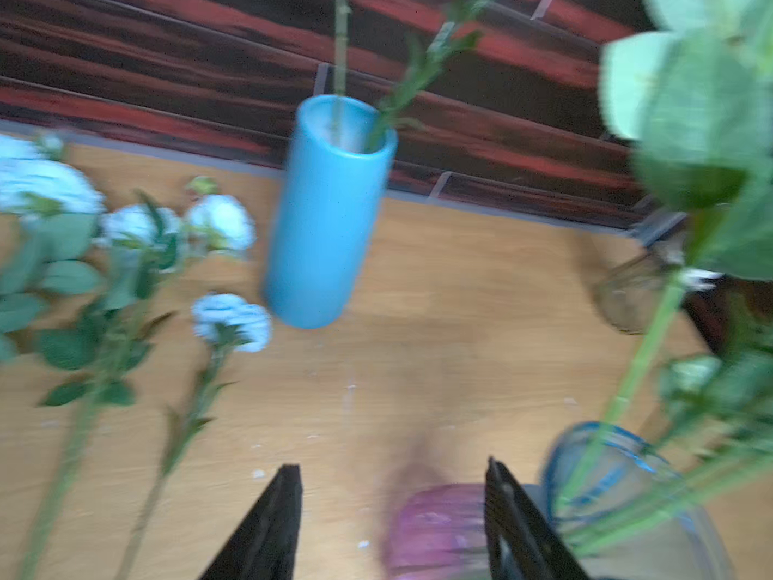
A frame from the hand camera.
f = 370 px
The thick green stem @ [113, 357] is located 32 cm from the end effector's fingertips.
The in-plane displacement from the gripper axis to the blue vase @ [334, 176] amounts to 4 cm to the left and 3 cm up.
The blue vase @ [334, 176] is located 21 cm from the end effector's fingertips.
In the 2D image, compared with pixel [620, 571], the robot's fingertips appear higher.
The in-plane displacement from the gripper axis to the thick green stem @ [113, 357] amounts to 23 cm to the left and 12 cm down.
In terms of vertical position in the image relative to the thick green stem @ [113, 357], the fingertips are further down.
